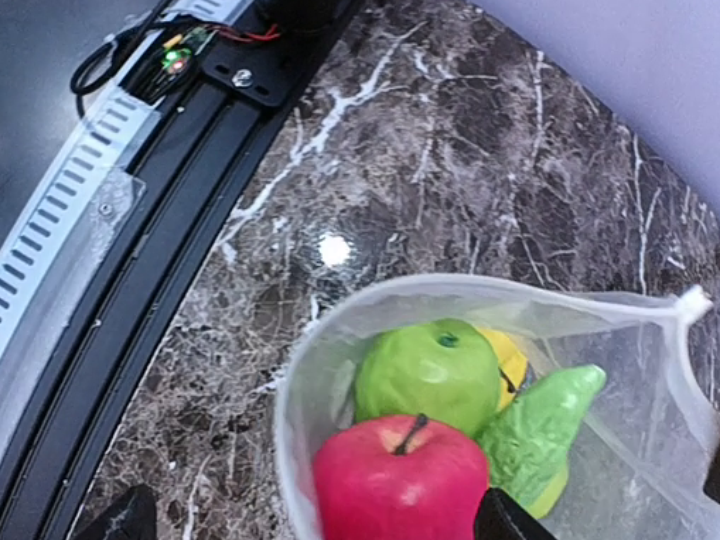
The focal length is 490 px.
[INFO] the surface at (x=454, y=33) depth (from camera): 440 mm.
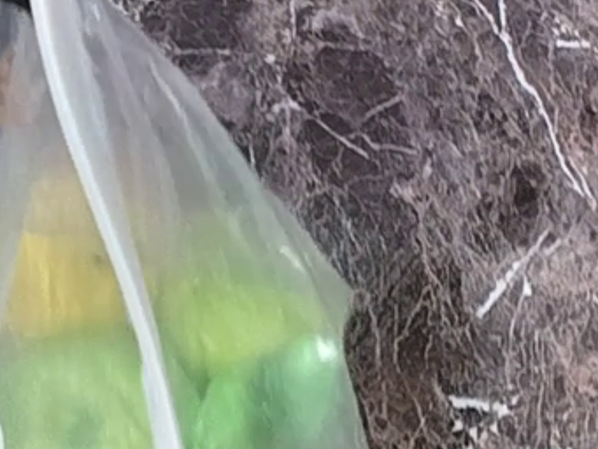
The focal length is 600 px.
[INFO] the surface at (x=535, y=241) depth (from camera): 379 mm.
